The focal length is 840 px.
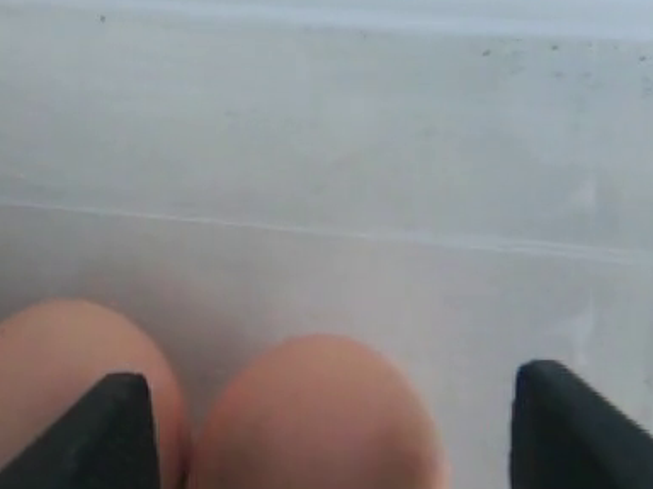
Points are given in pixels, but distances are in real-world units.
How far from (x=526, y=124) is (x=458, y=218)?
0.02 meters

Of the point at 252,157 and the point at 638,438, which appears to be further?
the point at 252,157

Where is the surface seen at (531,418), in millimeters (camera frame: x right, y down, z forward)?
(26, 22, 110)

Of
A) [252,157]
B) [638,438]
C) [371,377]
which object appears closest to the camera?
[638,438]

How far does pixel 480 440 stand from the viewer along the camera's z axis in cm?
16.7

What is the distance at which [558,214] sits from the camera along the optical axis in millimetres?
154

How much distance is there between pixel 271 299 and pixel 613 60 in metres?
0.08

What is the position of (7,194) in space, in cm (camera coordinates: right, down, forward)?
(-6.2, -1.0, 16.2)

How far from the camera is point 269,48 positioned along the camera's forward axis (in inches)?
5.93

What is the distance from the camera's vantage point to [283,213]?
15.8 centimetres

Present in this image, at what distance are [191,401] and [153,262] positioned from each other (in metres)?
0.03

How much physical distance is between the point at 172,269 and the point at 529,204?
0.07 m

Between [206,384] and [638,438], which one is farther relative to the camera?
[206,384]

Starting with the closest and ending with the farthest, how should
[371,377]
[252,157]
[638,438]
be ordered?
[638,438] → [371,377] → [252,157]

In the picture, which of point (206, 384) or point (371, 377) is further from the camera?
point (206, 384)

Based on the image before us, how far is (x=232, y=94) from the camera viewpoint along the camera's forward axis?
0.15 meters

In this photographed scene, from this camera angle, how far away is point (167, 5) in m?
0.15

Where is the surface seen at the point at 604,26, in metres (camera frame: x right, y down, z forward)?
(0.049, -0.038, 0.146)

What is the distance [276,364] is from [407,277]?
3.7 centimetres

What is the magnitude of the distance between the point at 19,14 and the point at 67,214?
0.04 metres

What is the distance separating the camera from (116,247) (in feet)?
0.54

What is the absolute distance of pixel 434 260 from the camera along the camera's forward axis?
0.521 ft

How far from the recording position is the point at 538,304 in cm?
15.9
